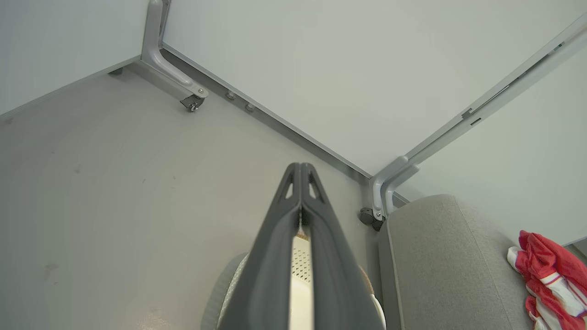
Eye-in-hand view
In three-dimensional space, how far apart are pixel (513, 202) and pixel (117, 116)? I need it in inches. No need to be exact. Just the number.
58
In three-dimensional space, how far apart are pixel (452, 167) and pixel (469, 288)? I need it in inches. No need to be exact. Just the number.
21
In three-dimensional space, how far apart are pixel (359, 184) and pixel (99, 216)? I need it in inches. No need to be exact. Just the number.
35
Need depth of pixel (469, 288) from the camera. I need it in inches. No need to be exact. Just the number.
18
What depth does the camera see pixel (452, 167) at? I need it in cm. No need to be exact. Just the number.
86
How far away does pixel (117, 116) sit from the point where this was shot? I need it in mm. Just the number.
577
